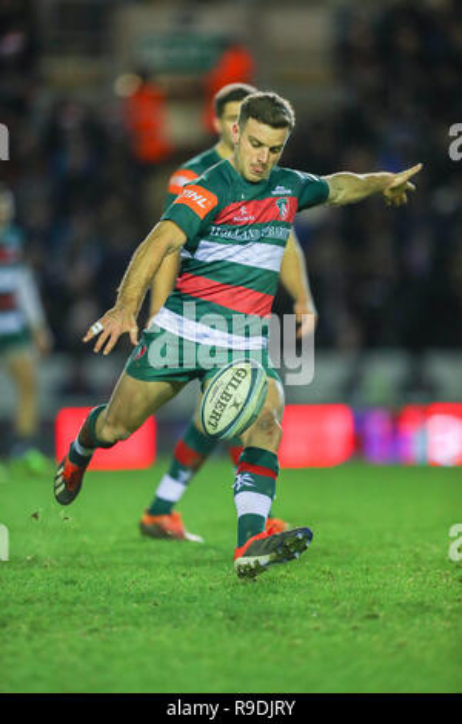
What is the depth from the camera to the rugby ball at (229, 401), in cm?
1021.9
